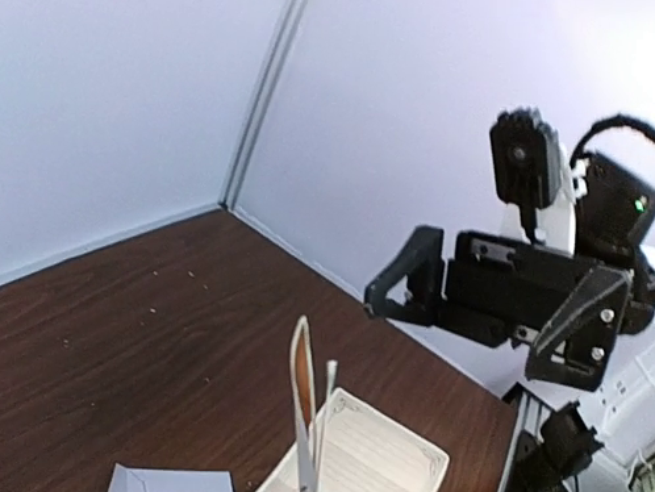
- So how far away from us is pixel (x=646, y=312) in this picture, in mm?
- 294 millimetres
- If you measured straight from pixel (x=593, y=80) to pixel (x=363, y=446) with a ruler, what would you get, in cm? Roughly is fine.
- 63 centimetres
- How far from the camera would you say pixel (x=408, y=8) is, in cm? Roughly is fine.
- 68 centimetres
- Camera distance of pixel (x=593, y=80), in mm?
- 571 millimetres
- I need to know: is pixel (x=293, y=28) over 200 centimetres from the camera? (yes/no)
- No
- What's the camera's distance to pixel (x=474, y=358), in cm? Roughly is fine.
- 74 centimetres
